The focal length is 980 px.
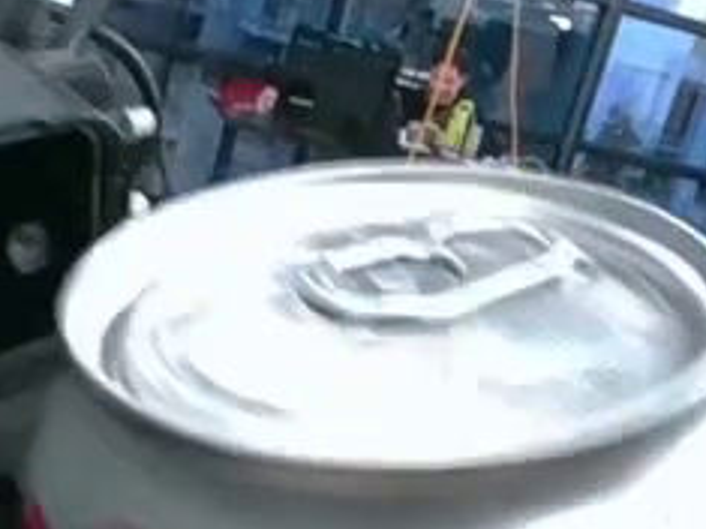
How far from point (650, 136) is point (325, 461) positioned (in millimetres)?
5382

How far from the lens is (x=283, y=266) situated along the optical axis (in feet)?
0.280

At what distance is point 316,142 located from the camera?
3.848 metres

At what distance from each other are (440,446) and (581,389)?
1.3 cm

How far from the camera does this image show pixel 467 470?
0.064 meters

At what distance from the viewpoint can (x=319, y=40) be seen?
3.856m

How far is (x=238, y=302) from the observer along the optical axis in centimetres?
8.1

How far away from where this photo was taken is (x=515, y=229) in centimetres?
9.0

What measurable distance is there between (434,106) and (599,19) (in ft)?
5.022

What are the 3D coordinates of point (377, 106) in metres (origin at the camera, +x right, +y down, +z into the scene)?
(0.082, -0.590, 3.734)

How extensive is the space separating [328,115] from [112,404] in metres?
3.772

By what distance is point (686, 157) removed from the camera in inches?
205.42

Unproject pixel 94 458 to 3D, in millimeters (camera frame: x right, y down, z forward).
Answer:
(-19, 14, 71)

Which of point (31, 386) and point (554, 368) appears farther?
point (31, 386)

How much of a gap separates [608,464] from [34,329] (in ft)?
0.385

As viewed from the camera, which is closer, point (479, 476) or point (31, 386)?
point (479, 476)

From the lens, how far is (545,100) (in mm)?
5050

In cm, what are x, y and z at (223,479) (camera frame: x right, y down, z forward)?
(-0.9, 1.5, 6.5)

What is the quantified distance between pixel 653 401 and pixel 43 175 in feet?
0.358

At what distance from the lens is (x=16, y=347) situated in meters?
0.160

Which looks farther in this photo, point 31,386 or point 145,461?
point 31,386
